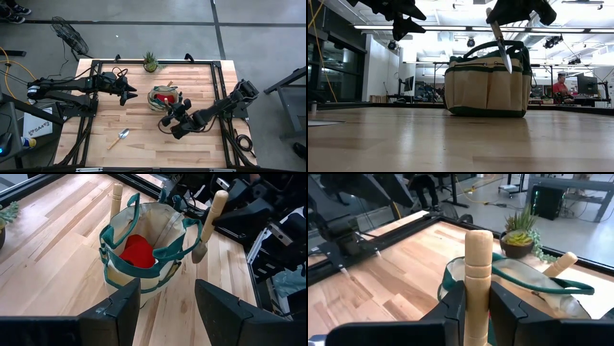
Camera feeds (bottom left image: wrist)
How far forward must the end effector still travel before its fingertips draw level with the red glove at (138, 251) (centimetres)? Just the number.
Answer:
21.7
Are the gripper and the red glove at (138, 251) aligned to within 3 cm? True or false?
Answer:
false
